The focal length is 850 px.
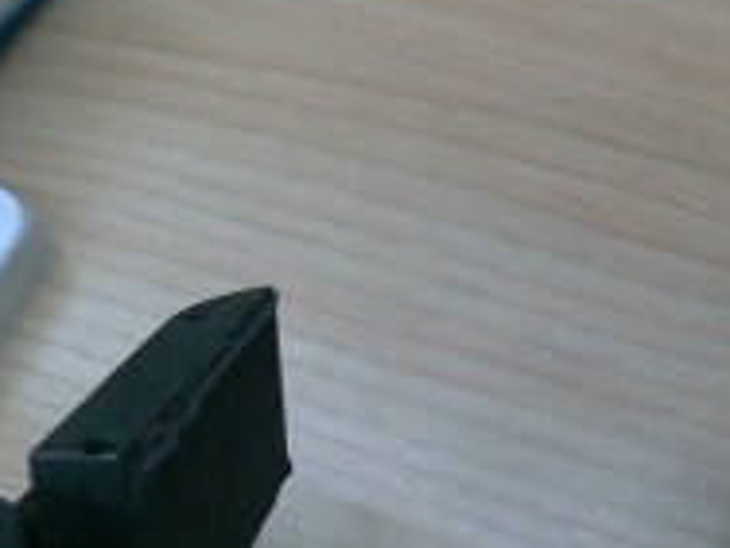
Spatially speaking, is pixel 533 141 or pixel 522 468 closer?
pixel 522 468

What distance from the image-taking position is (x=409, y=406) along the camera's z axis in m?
0.132

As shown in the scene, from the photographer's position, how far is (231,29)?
0.181m

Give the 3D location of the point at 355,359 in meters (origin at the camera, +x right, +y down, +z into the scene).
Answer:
(-0.001, 0.014, 0.138)

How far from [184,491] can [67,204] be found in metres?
0.103

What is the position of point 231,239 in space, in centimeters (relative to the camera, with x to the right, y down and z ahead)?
(-2.3, -0.6, 15.4)

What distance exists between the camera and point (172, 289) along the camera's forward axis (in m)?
0.150

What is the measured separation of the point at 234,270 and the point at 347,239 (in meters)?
0.020

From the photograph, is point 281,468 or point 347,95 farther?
point 347,95

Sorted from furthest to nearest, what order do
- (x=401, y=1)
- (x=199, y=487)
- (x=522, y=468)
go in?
(x=401, y=1) > (x=522, y=468) > (x=199, y=487)

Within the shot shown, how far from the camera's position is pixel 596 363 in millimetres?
130

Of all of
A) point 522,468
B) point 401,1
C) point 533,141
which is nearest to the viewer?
point 522,468

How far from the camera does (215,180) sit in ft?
0.529

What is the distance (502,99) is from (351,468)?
7.6cm

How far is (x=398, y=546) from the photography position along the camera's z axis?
122mm

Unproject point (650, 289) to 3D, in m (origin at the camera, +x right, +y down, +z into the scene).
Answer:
(0.047, 0.003, 0.135)

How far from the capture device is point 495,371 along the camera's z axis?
133 millimetres

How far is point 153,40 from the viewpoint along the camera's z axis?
7.19 inches

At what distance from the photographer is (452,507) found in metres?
0.123

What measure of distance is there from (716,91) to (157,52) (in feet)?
0.368

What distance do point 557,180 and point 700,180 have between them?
2.6 cm

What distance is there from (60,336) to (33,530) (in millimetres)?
85

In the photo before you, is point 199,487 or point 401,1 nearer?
point 199,487
